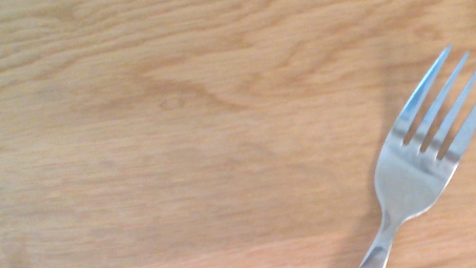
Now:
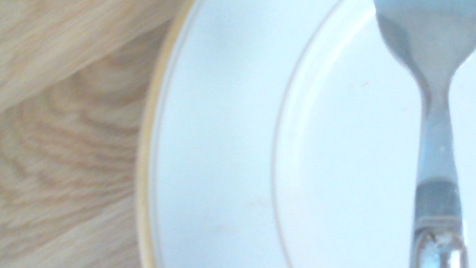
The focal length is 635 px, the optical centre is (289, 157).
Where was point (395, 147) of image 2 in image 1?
out of view
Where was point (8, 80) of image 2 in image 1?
out of view
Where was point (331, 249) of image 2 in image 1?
out of view
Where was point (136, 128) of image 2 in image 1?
out of view
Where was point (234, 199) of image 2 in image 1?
out of view
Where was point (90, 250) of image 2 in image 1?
out of view
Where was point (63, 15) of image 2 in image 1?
out of view
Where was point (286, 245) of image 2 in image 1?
out of view
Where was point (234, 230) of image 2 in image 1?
out of view
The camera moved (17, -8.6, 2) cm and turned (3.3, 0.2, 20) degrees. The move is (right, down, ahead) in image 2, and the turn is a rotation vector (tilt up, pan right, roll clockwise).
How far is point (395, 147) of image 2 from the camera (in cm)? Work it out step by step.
Match in image 1: out of view, so can't triangulate
Estimated depth ≈ 22.1 cm
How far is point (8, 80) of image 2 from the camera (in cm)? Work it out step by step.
Match in image 1: out of view, so can't triangulate
Estimated depth ≈ 24.1 cm
